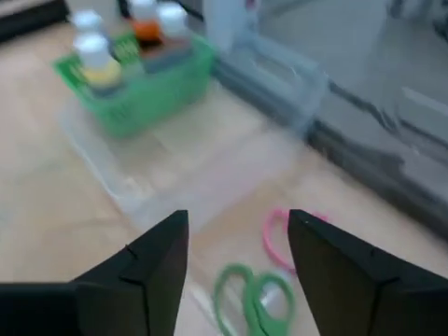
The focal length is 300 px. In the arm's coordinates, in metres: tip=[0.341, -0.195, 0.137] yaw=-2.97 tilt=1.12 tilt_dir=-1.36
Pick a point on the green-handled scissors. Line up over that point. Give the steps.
Green-handled scissors: at (270, 322)
Spot straight below the gripper: (242, 326)
Gap right in the picture ≈ 0.018 m
Gap up in the picture ≈ 0.001 m
Picture right, in the arm's axes = (cos(yaw), sin(yaw)) = (cos(-2.97), sin(-2.97)) = (-0.985, -0.171)
Picture up, in the arm's axes = (-sin(yaw), cos(yaw)) = (0.171, -0.985)
Move = gap right × picture right + gap up × picture up = 0.018 × (-0.985, -0.171) + 0.001 × (0.171, -0.985) = (-0.018, -0.004) m
Goal = tip + move = (0.341, -0.195) + (-0.018, -0.004) = (0.323, -0.199) m
Length of the move = √((-0.018)² + (-0.004)²) = 0.018 m
Lined up to begin with (within 0.02 m)? 0.018 < 0.02, so yes
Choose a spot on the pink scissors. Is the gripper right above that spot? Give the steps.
Pink scissors: at (280, 214)
Spot straight below the gripper: (242, 326)
Gap right in the picture ≈ 0.038 m
Gap up in the picture ≈ 0.085 m
Picture right, in the arm's axes = (cos(yaw), sin(yaw)) = (cos(-2.97), sin(-2.97)) = (-0.985, -0.171)
Picture up, in the arm's axes = (-sin(yaw), cos(yaw)) = (0.171, -0.985)
Move = gap right × picture right + gap up × picture up = 0.038 × (-0.985, -0.171) + 0.085 × (0.171, -0.985) = (-0.023, -0.090) m
Goal = tip + move = (0.341, -0.195) + (-0.023, -0.090) = (0.318, -0.285) m
Length of the move = √((-0.023)² + (-0.090)²) = 0.093 m
Lined up (within 0.02 m)? 0.093 ≥ 0.02, so no
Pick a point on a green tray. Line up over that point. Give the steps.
Green tray: at (154, 94)
Spot straight below the gripper: (242, 326)
Gap right in the picture ≈ -0.072 m
Gap up in the picture ≈ 0.203 m
Picture right, in the arm's axes = (cos(yaw), sin(yaw)) = (cos(-2.97), sin(-2.97)) = (-0.985, -0.171)
Picture up, in the arm's axes = (-sin(yaw), cos(yaw)) = (0.171, -0.985)
Move = gap right × picture right + gap up × picture up = -0.072 × (-0.985, -0.171) + 0.203 × (0.171, -0.985) = (0.106, -0.188) m
Goal = tip + move = (0.341, -0.195) + (0.106, -0.188) = (0.447, -0.383) m
Length of the move = √(0.106² + (-0.188)²) = 0.216 m
Lined up to begin with (within 0.02 m)? 0.216 ≥ 0.02, so no
